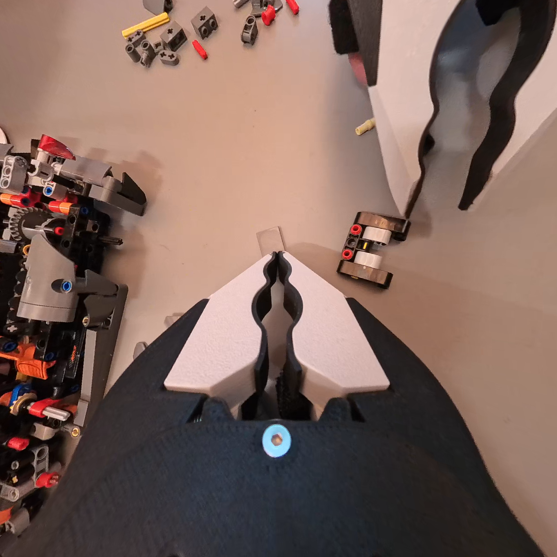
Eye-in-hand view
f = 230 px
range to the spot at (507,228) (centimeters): 13.9
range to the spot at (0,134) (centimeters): 19.5
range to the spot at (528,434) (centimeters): 12.8
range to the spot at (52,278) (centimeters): 12.8
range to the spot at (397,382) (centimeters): 6.4
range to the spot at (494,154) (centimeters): 9.8
